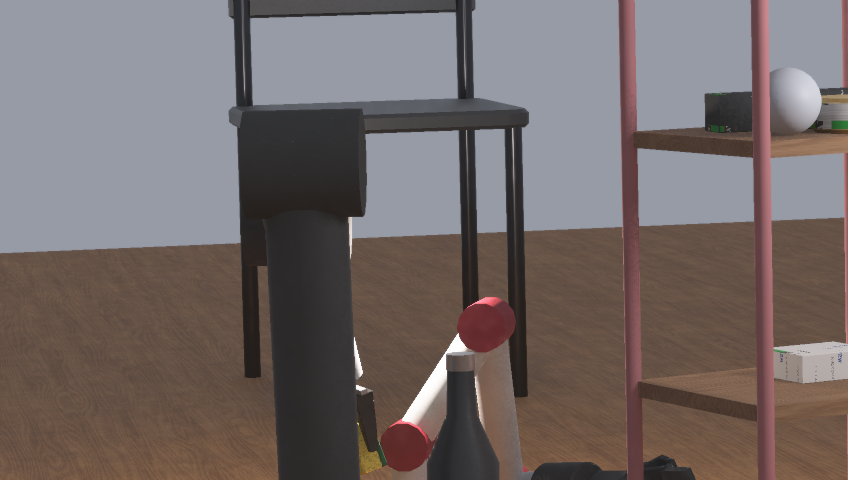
A string stretched from the box seen at (811,362) to the point at (602,477) would measure 1.9 feet.
A string stretched from the ball seen at (792,101) to the point at (474,474) would measure 1.7 feet.
A string stretched from the point at (315,348) to the point at (792,366) would measure 1.6 feet.
A string stretched from the point at (686,365) to the point at (721,246) would measure 6.7 feet.
Measured from the camera, the box seen at (811,362) is 10.4 feet away.
Of the ball seen at (792,101) and the point at (686,365), the camera is farther from the point at (686,365).
